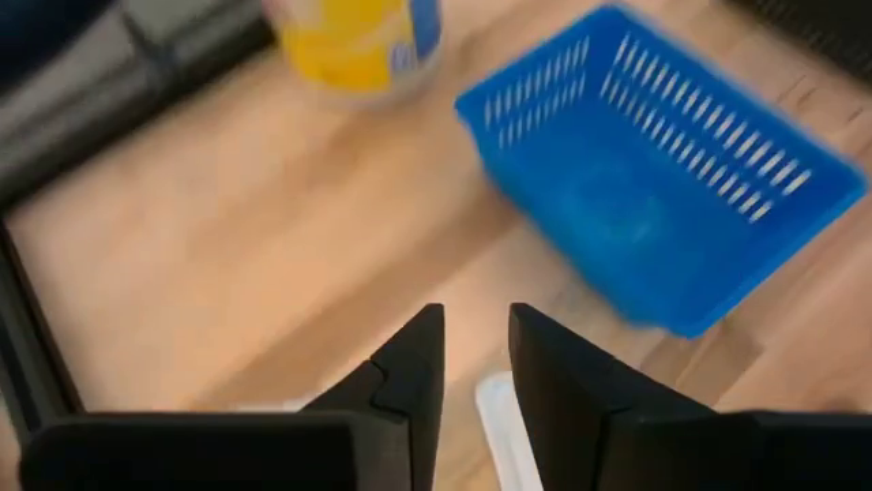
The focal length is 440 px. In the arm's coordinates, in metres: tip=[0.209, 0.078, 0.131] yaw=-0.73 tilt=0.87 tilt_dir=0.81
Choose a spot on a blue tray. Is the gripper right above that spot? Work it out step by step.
Blue tray: pixel (668, 179)
Where the gripper would land: (451, 412)
Error right in the image: about 0.124 m
Error up in the image: about 0.121 m
Image right, in the arm's axes = (cos(yaw), sin(yaw)) = (cos(-0.73), sin(-0.73)) = (0.745, -0.667)
Image up, in the arm's axes = (-sin(yaw), cos(yaw)) = (0.667, 0.745)
Move = error right * image right + error up * image up = 0.124 * (0.745, -0.667) + 0.121 * (0.667, 0.745) = (0.173, 0.007) m
Goal = tip + move = (0.209, 0.078) + (0.173, 0.007) = (0.382, 0.085) m
Length of the move = sqrt(0.173^2 + 0.007^2) = 0.173 m
Lined up (within 0.02 m)? 0.173 >= 0.02, so no
